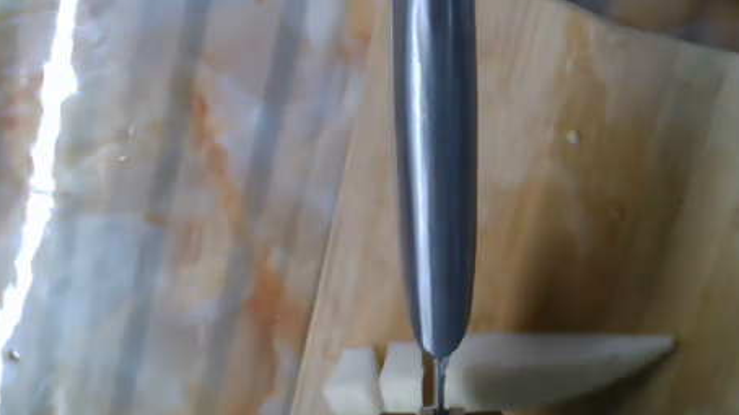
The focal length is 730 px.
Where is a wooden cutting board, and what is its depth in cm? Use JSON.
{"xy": [715, 184], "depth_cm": 29.9}
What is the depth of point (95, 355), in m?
0.353
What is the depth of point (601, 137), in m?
0.297
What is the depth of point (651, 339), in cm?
31.4
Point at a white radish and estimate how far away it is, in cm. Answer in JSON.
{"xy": [516, 371], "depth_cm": 29.0}
